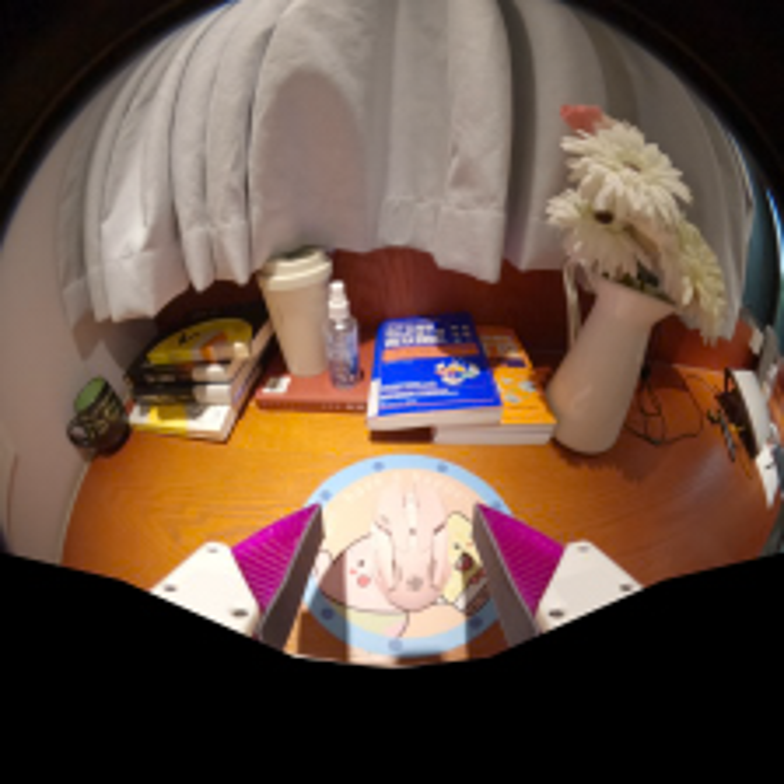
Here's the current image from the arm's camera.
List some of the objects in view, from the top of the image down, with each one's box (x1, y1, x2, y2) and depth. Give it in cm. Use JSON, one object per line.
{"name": "white artificial flower", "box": [546, 189, 648, 280], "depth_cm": 18.0}
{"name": "beige coffee cup", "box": [256, 248, 332, 378], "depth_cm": 31.2}
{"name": "white flower vase", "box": [546, 276, 676, 455], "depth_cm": 29.6}
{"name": "clear spray bottle", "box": [326, 280, 360, 388], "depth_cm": 33.3}
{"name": "black book", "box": [122, 301, 273, 388], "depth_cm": 34.9}
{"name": "blue book", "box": [368, 312, 500, 430], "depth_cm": 36.8}
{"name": "orange book", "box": [434, 326, 556, 444], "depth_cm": 32.9}
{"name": "red book", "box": [256, 336, 374, 413], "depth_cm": 39.0}
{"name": "black book", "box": [130, 354, 266, 406], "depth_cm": 35.0}
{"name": "round blue placemat", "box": [304, 455, 511, 658], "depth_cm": 20.4}
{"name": "pink rabbit figurine", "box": [371, 486, 452, 612], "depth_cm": 23.5}

